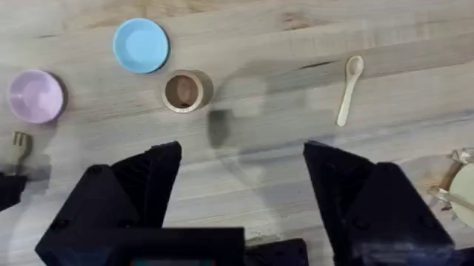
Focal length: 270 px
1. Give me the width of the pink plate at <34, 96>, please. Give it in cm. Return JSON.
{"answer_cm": 8.3}
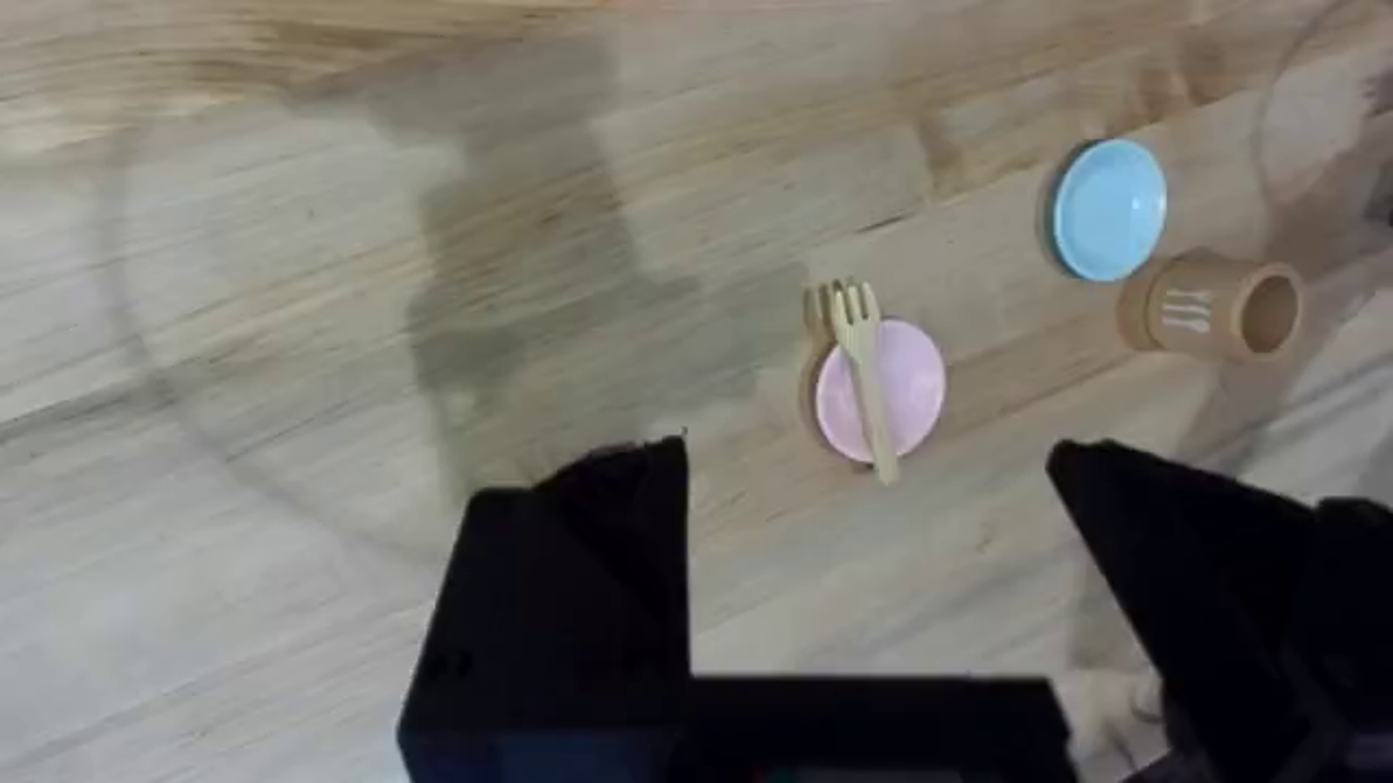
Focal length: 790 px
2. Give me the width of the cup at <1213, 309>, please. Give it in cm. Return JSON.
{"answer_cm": 6.4}
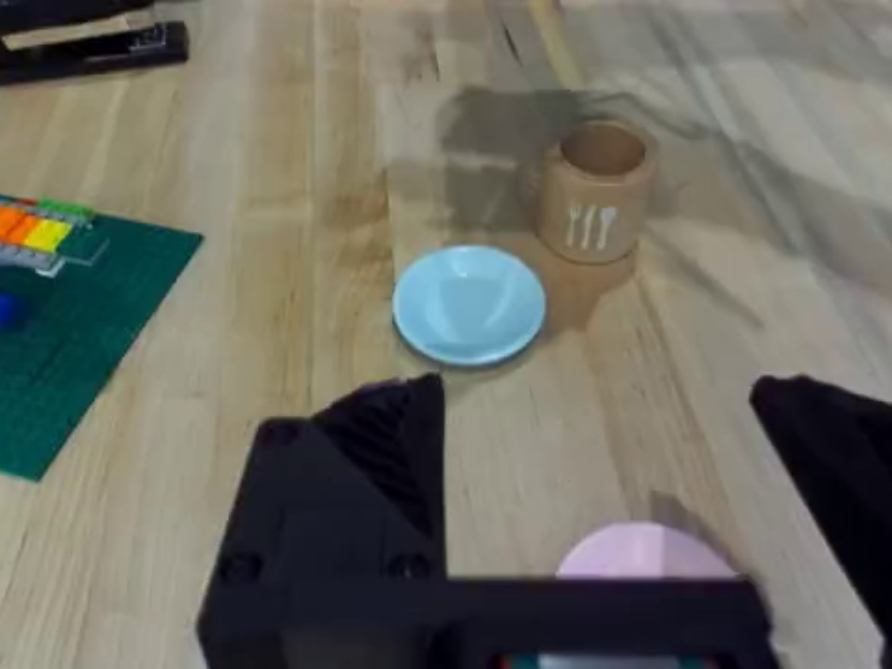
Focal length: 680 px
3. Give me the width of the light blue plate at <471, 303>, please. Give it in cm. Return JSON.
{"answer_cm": 8.0}
